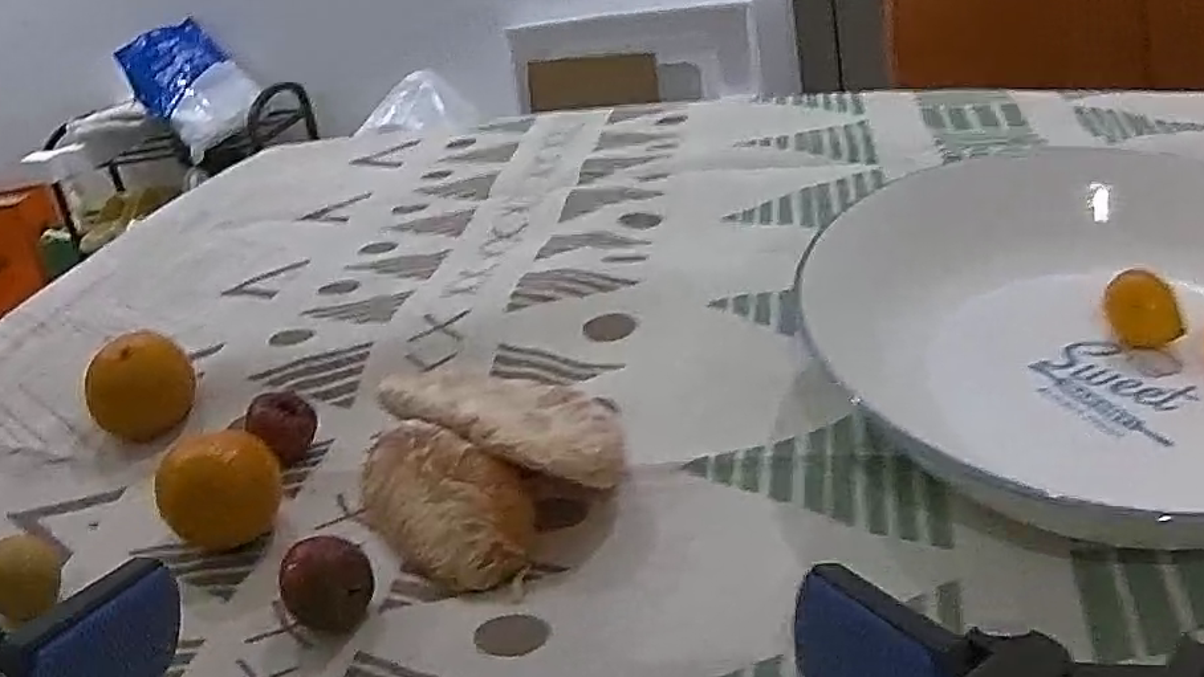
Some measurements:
(1) With the dark red round fruit seen at column 325, row 578 as the reference, is the white plate seen at column 952, row 297 to its left or right in the image?
Solution: right
(2) Is the dark red round fruit seen at column 325, row 578 thinner than 0.01 metres in width?
Solution: no
